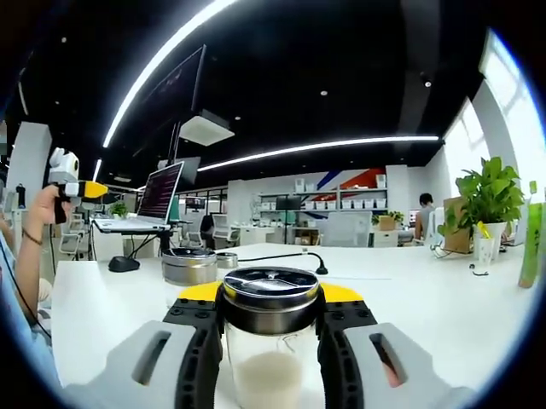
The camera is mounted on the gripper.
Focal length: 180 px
How far does the point at (264, 166) lie from the point of view of this shot?
5.37 m

i need the depth for the point at (409, 263)
0.48 m

Depth comparison between the point at (189, 124) and the point at (404, 209): which is farther?
The point at (404, 209)

Measure how far the point at (189, 124) and the point at (409, 263) are from each other.
3.37 m

Tell me the distance between the camera and the point at (287, 190).
5.49 m

Where along the depth axis is the point at (243, 178), counting from the camera?
5.46 m

Depth reading at the point at (409, 97)?
1.84 m

If you measured straight from the point at (264, 166) to the point at (287, 190) with a ruler, what would you get?
1.03 m

